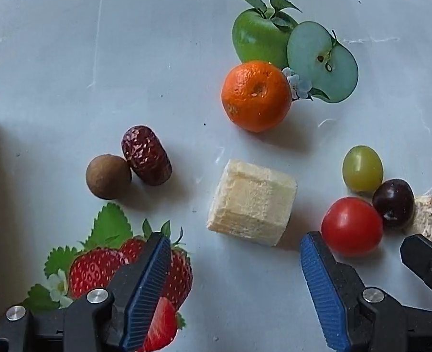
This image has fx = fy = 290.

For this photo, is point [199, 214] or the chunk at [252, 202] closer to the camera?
The chunk at [252, 202]
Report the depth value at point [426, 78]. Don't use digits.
One hundred eighty-eight millimetres
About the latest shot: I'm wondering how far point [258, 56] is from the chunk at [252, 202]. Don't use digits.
Ninety-five millimetres
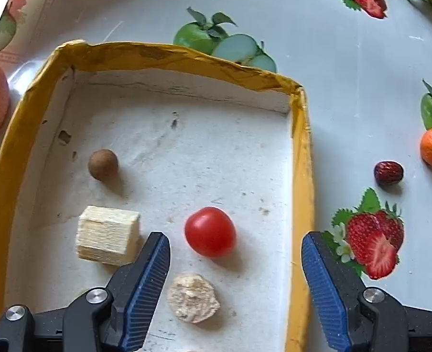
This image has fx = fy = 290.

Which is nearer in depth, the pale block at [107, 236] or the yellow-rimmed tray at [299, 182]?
The pale block
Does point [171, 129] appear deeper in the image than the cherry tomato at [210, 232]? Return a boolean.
True
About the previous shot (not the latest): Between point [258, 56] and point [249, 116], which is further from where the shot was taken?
Point [258, 56]
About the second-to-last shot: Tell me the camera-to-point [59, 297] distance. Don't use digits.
One hundred twenty-one millimetres
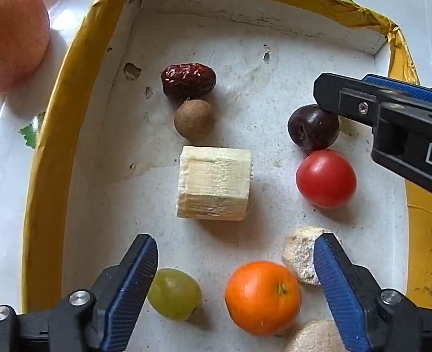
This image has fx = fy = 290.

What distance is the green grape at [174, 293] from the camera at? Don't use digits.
One hundred twenty-four millimetres
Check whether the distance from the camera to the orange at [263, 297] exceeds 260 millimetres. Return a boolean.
False
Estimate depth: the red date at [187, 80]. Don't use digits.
One hundred forty-five millimetres
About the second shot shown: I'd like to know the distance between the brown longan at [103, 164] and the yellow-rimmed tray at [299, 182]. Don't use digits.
One hundred twenty-seven millimetres
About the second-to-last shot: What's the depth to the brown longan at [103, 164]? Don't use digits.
One hundred seventy-eight millimetres
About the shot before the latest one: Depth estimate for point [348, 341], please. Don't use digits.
Sixty-three millimetres
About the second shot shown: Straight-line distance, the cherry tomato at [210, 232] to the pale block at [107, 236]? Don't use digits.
Fifty-nine millimetres
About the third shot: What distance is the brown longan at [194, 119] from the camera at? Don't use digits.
One hundred forty-one millimetres
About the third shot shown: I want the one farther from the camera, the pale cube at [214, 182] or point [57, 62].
Point [57, 62]
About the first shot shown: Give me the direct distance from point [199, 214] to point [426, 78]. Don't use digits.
Two hundred eleven millimetres
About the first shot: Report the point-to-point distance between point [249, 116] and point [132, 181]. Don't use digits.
Sixty-five millimetres
